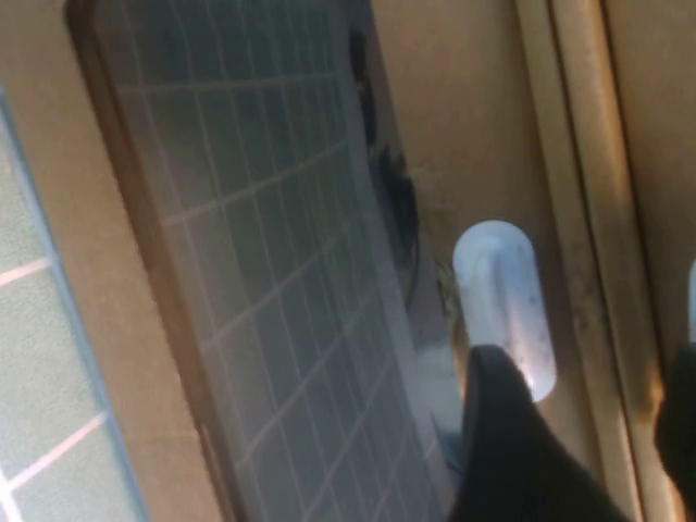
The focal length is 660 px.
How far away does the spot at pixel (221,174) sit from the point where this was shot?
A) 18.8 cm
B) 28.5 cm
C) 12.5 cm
B)
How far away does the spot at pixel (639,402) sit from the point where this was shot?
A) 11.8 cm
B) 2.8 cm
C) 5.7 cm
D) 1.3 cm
A)
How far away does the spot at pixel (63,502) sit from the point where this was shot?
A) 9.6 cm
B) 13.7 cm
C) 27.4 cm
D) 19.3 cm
D)
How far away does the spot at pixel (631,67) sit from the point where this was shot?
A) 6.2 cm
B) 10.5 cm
B)
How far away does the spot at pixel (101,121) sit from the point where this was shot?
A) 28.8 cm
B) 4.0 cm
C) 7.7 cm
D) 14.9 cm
D)
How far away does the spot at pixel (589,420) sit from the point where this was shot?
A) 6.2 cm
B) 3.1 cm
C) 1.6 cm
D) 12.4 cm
D)
